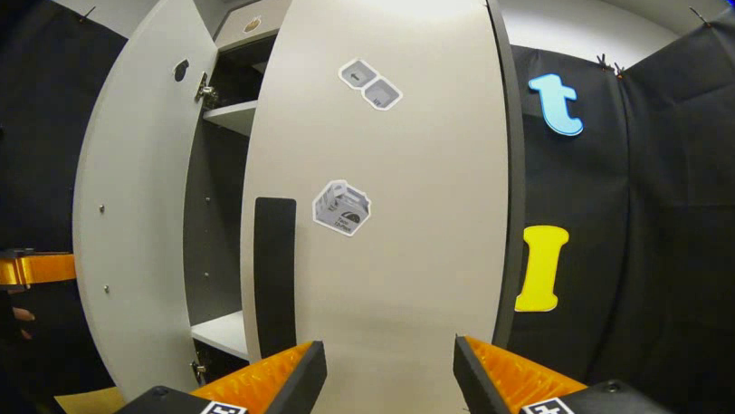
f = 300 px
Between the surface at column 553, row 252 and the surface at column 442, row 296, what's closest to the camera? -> surface at column 442, row 296
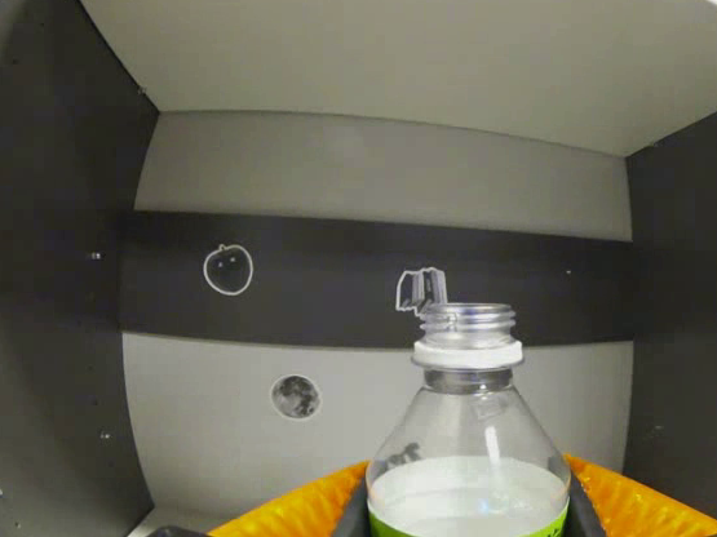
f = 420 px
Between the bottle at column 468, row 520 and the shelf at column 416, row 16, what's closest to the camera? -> bottle
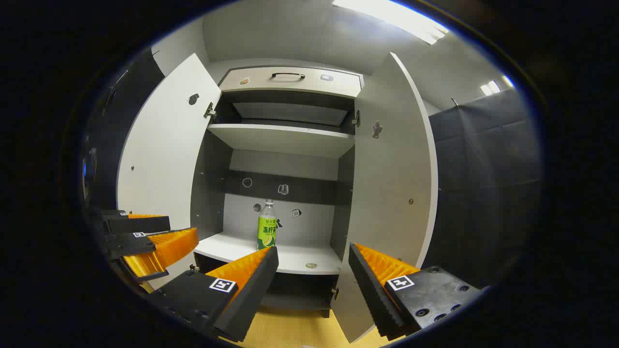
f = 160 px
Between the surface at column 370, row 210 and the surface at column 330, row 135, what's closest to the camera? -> surface at column 370, row 210
